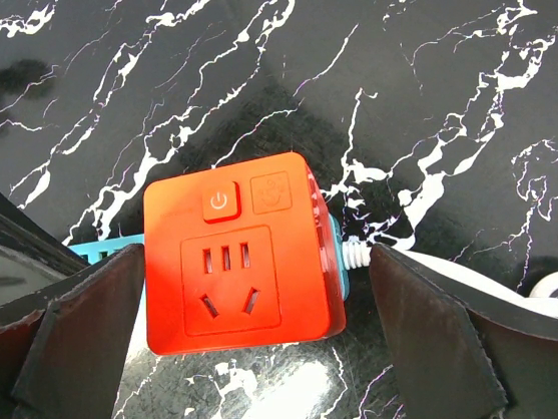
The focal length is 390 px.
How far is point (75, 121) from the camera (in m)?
0.262
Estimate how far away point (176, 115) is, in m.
0.243
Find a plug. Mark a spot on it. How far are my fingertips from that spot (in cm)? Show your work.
Where the fingertips would meet: pixel (255, 254), depth ≈ 14.9 cm
Plug: pixel (246, 268), depth ≈ 12.0 cm
Ahead = object depth − fingertip depth = 12.0 − 14.9 = -2.9 cm
Right of the fingertips ≈ -0.2 cm
Down from the fingertips ≈ 0.1 cm
Total distance = √(ahead² + right² + down²) = √((-2.9)² + (-0.2)² + 0.1²) = 2.9 cm
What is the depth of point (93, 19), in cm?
27.1
